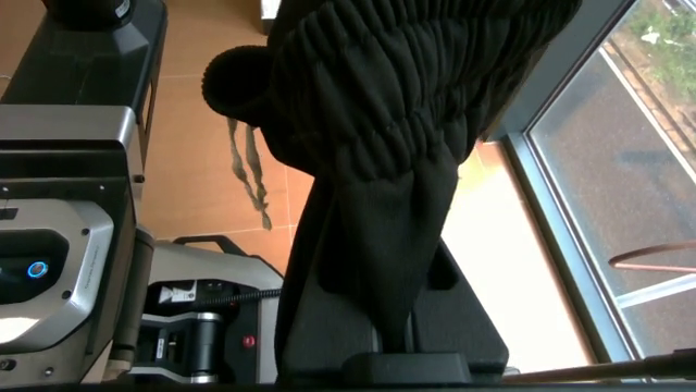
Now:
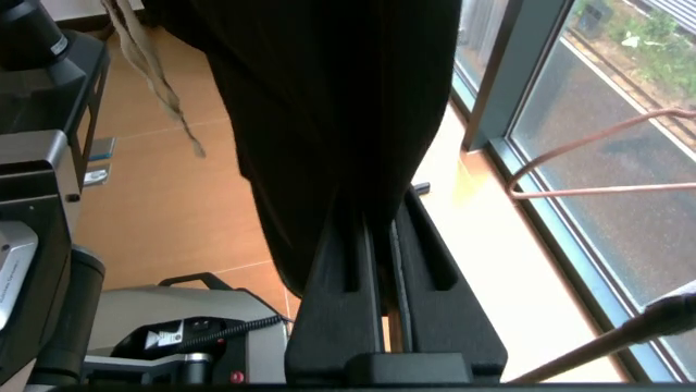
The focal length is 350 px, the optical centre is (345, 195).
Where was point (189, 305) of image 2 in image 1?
[203, 266]
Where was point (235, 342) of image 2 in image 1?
[248, 307]
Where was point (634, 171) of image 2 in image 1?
[649, 191]
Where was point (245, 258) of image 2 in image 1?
[255, 222]
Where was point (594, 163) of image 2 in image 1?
[610, 176]
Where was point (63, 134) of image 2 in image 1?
[131, 111]
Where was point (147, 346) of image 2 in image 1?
[160, 301]
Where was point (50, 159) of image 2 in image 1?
[121, 139]
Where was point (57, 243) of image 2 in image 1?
[128, 228]
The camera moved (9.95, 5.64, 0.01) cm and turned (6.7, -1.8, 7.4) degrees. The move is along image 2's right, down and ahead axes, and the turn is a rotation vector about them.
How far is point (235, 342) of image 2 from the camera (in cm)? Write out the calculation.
Same point in image 1: (248, 307)
Lens distortion: small
Without the rotation = (248, 307) rotated by (-6.7, 1.8, -7.4) degrees = (274, 364)
Shift in x = 274 - 235 = 39 px
Pixels from centre = 274 - 345 = -71 px
Depth = (focal length × move right - pixels from centre × move ahead) / shift = (350 × 9.95 - (-71) × 0.01) / 39 = (3482.5 - (-0.71)) / 39 = 3483.21 / 39 = 89.3 cm
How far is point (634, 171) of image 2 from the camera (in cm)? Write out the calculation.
Same point in image 1: (649, 191)
Lens distortion: too large to triangulate
Estimated depth ≈ 100.0 cm
